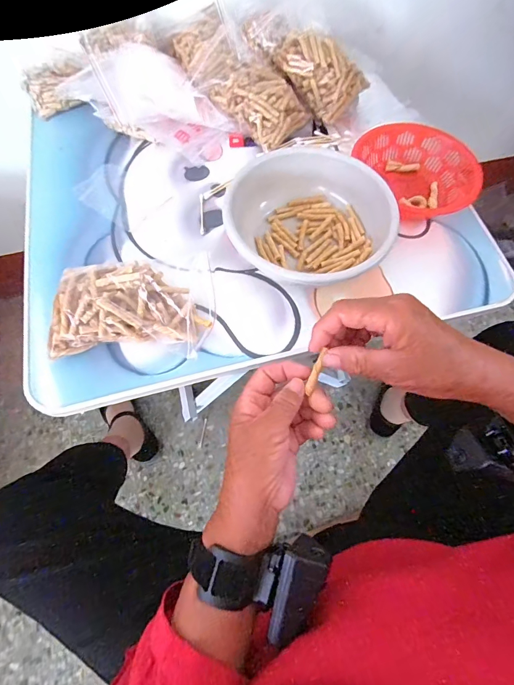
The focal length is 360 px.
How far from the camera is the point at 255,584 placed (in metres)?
0.26

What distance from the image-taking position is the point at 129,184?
514 mm

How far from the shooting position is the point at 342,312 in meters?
0.27

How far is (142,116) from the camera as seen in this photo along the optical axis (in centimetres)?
51.8

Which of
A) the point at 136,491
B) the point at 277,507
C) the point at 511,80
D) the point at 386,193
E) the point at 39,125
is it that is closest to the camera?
the point at 277,507

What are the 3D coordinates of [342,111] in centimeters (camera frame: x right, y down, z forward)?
(12.7, -34.4, 54.0)

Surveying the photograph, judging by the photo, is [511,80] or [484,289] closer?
[484,289]

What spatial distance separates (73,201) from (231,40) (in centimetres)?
32.9

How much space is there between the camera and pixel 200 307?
41.6cm

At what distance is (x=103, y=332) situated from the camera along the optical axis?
37.8 cm

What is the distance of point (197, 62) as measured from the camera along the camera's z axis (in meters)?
0.55

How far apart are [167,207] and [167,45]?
1.014 feet

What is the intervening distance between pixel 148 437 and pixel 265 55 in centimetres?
77.6

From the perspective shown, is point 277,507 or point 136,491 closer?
point 277,507

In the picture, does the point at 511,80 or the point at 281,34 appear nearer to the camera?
the point at 281,34

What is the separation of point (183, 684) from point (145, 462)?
65.4 centimetres

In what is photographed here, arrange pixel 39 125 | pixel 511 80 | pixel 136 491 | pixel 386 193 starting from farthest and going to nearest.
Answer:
pixel 511 80 → pixel 136 491 → pixel 39 125 → pixel 386 193

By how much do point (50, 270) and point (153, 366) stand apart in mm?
192

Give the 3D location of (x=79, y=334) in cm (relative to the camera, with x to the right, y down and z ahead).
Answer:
(-18.5, -0.8, 38.0)

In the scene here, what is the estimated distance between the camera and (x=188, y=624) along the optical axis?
0.25m

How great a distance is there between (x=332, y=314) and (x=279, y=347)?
0.457 ft

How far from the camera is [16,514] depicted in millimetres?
470

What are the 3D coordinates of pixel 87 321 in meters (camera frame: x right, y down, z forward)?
(-0.174, -0.021, 0.374)
